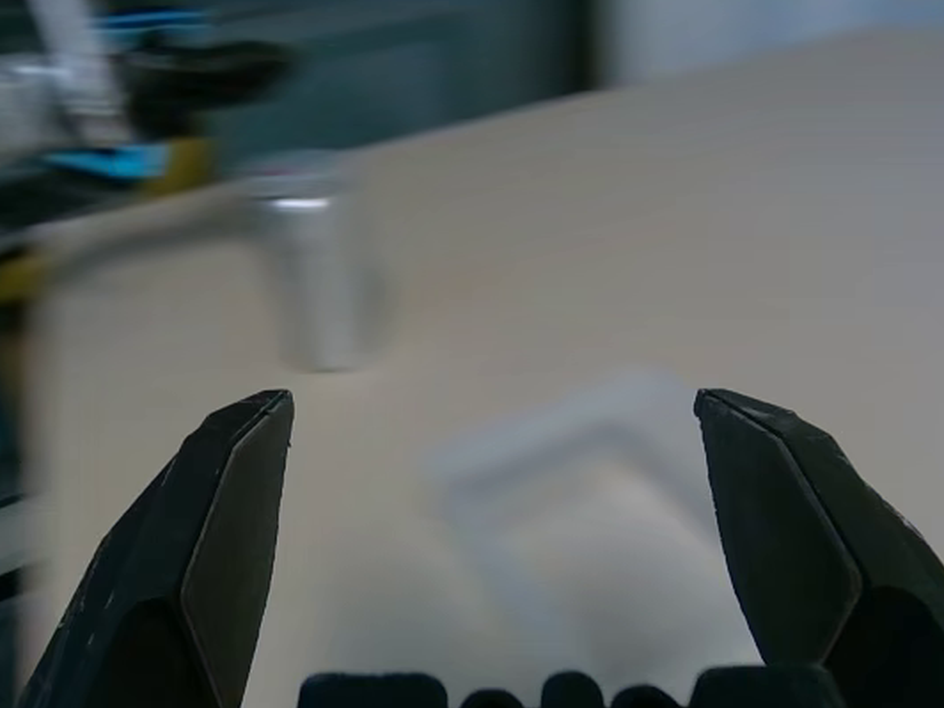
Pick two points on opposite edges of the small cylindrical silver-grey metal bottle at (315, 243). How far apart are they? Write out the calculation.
Physical size ≈ 12.2 cm
Edge pixels: (294, 152), (344, 368)
Apparent size = sqrt((344 - 294)^2 + (368 - 152)^2) = 222 px
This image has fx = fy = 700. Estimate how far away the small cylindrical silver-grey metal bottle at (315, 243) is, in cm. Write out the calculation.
Distance = focal length * physical size / apparent size = 700 * 12.2 / 222 = 38.5 cm
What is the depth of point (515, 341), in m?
0.40
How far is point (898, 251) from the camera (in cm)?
43.3
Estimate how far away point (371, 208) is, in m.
0.65
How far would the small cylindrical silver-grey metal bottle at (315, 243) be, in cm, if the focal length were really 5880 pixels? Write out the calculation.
Distance = focal length * physical size / apparent size = 5880 * 12.2 / 222 = 323.1 cm
